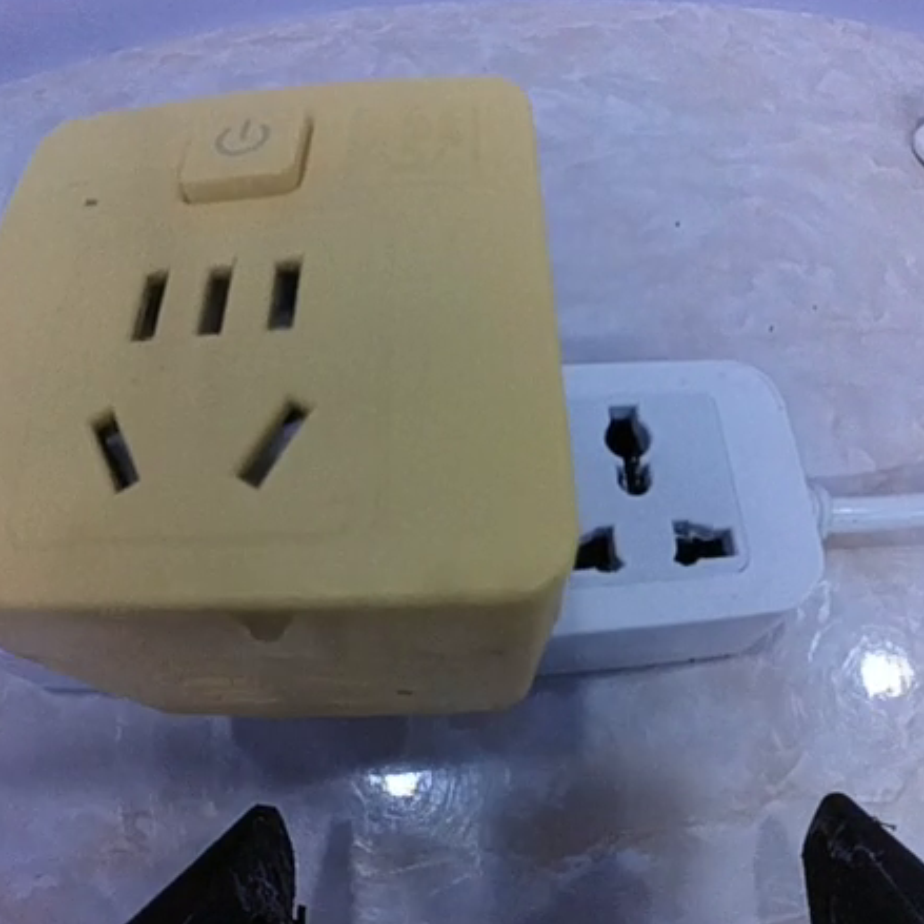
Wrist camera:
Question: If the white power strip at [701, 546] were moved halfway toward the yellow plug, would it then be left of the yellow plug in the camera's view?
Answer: no

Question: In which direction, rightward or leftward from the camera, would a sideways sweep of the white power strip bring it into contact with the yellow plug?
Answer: leftward

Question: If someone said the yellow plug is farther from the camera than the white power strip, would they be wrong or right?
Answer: wrong

